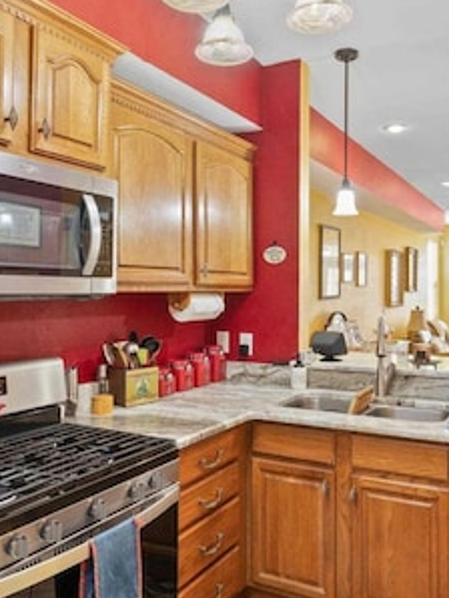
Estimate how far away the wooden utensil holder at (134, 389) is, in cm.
254.9
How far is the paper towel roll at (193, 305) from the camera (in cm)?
292.4
